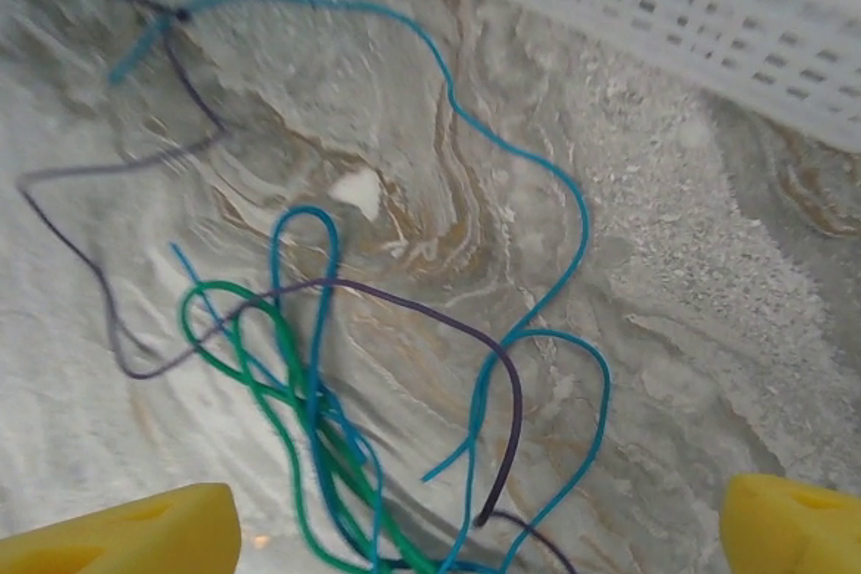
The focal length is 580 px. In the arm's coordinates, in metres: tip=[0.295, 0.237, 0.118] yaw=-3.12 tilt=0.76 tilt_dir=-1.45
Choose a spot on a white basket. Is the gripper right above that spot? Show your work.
White basket: pixel (813, 30)
Spot straight below the gripper: (507, 489)
Error right in the picture ≈ 0.083 m
Error up in the picture ≈ 0.107 m
Picture right, in the arm's axes = (cos(yaw), sin(yaw)) = (cos(-3.12), sin(-3.12)) = (-1.000, -0.022)
Picture up, in the arm's axes = (-sin(yaw), cos(yaw)) = (0.022, -1.000)
Move = error right * picture right + error up * picture up = 0.083 * (-1.000, -0.022) + 0.107 * (0.022, -1.000) = (-0.081, -0.109) m
New position = tip + move = (0.295, 0.237) + (-0.081, -0.109) = (0.214, 0.128) m
Distance to move = sqrt((-0.081)^2 + (-0.109)^2) = 0.136 m
Lined up (within 0.02 m)? 0.136 >= 0.02, so no
